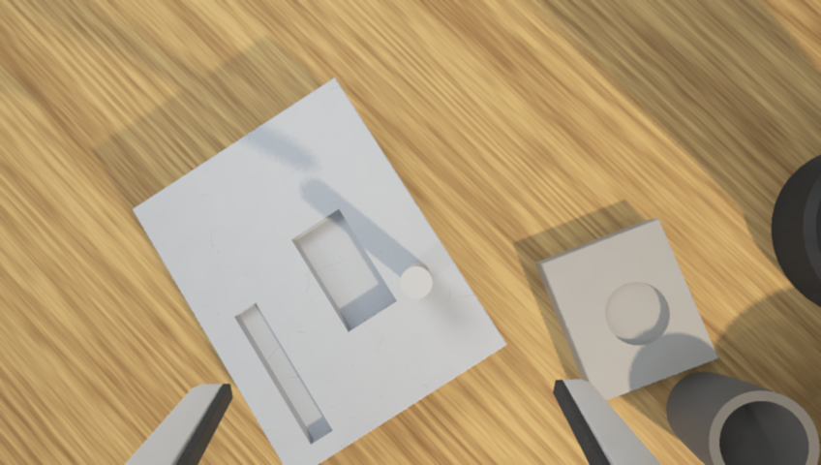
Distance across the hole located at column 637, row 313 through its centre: 3 cm
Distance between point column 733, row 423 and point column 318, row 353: 21 cm
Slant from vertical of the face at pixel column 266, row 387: 90°
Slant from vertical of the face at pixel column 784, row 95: 90°
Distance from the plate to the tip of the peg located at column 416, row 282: 4 cm
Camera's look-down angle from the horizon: 87°
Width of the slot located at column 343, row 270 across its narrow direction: 3 cm
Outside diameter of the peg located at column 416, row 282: 1 cm
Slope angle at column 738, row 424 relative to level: 1°
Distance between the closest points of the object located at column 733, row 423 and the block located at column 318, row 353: 10 cm
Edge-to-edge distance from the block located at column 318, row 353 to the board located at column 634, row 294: 3 cm
